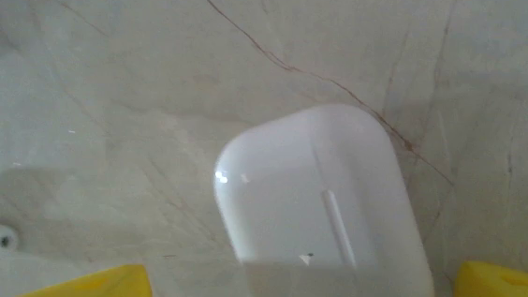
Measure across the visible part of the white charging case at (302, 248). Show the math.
Real size ≈ 4.2 cm
Edges: (244, 271), (411, 207)
Size in the image = sqrt((411 - 244)^2 + (271 - 207)^2) = 179 px
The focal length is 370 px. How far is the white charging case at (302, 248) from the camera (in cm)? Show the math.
Depth = focal length * real size / size in the image = 370 * 4.2 / 179 = 8.7 cm
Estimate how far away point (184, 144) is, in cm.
10.8
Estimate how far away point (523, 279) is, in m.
0.08
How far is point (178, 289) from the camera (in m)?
0.12
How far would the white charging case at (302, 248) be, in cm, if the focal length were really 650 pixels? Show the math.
Depth = focal length * real size / size in the image = 650 * 4.2 / 179 = 15.3 cm
